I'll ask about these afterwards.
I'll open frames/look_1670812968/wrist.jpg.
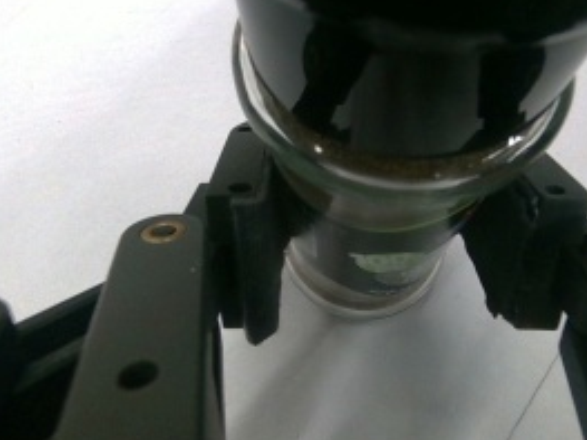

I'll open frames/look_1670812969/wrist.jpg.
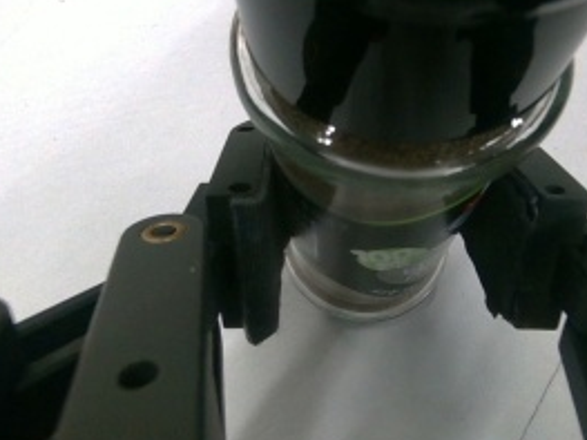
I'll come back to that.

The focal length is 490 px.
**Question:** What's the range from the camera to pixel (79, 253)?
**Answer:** 134 mm

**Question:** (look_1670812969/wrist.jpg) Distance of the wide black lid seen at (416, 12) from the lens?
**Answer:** 29 mm

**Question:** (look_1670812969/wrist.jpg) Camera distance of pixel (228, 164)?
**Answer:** 70 mm

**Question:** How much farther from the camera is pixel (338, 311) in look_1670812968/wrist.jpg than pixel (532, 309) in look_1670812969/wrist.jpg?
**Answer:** 53 mm

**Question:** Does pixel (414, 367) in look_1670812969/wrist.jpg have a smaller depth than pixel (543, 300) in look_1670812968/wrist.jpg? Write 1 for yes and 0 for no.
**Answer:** 0

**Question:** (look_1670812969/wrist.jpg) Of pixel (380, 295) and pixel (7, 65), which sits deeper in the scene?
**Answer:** pixel (7, 65)

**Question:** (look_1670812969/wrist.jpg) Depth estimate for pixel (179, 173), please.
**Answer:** 142 mm

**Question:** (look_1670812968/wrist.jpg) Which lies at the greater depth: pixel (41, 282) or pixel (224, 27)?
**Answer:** pixel (224, 27)

